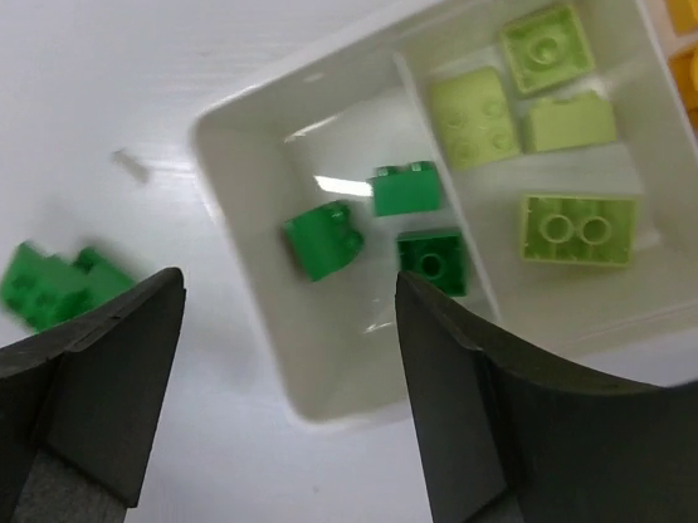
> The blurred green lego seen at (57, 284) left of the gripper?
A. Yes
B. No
A.
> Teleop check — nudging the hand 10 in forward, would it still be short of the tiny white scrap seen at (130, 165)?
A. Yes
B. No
B.
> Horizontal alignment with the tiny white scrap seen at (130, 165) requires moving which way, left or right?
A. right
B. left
B.
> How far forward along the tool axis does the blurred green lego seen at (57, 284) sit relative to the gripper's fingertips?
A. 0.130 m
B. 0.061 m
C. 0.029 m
B.
